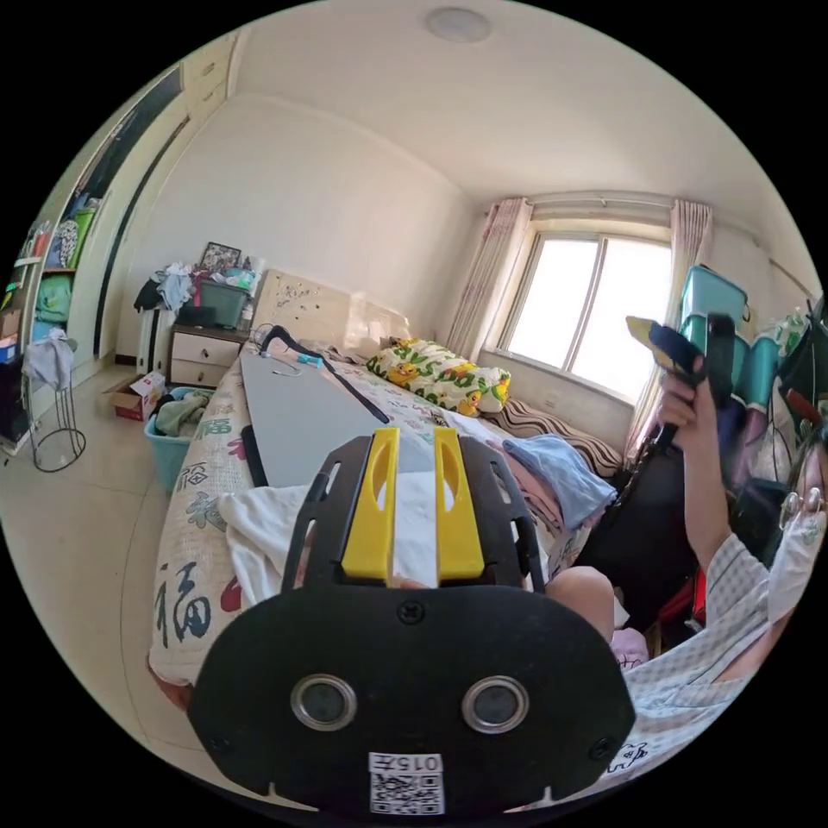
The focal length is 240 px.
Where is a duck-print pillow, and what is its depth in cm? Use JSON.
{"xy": [427, 369], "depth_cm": 198.5}
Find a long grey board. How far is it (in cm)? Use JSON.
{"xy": [297, 421], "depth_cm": 69.6}
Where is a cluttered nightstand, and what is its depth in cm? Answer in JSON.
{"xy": [203, 366], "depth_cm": 141.8}
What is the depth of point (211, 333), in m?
1.42
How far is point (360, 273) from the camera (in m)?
2.44
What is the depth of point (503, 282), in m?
2.39
